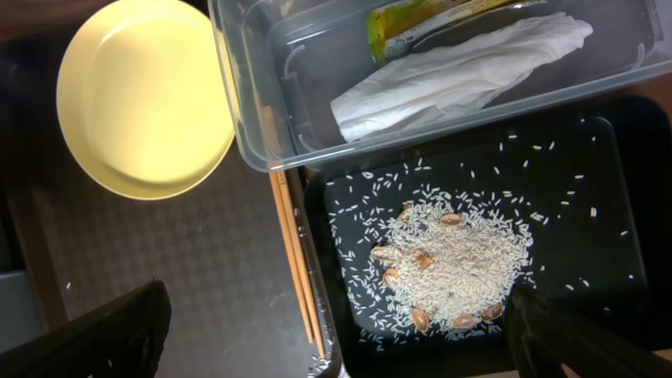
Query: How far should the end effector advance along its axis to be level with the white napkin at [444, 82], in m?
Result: 0.205 metres
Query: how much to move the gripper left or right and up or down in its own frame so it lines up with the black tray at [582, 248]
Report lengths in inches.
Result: 8.2 inches to the right, then 3.7 inches down
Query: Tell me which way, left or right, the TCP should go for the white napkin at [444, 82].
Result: right
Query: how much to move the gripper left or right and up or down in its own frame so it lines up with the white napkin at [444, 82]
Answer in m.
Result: 0.086 metres to the right, then 0.036 metres up
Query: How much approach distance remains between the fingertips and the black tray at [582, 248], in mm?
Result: 167 millimetres
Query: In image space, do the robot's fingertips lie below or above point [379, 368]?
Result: above
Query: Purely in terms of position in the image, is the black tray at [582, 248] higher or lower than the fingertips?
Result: higher
